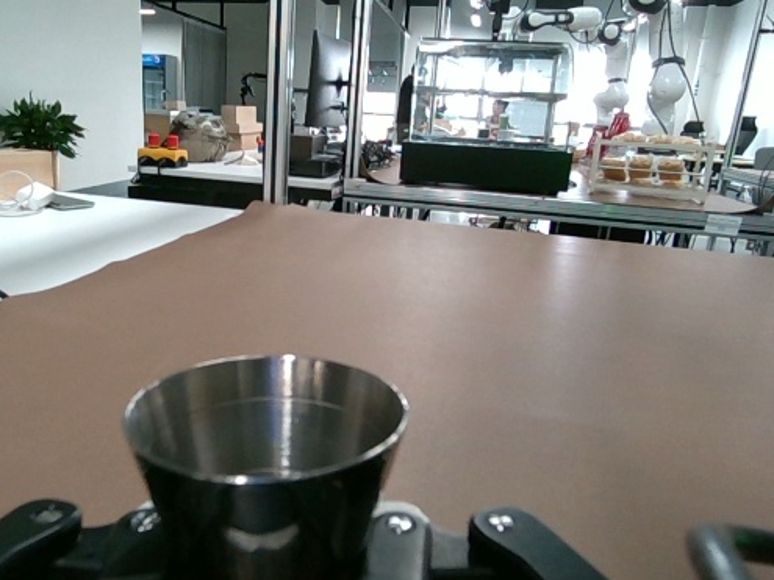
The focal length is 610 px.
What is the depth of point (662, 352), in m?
0.57
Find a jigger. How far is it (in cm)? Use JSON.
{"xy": [266, 488], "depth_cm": 11.9}
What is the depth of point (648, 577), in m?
0.28
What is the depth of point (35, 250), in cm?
85.9
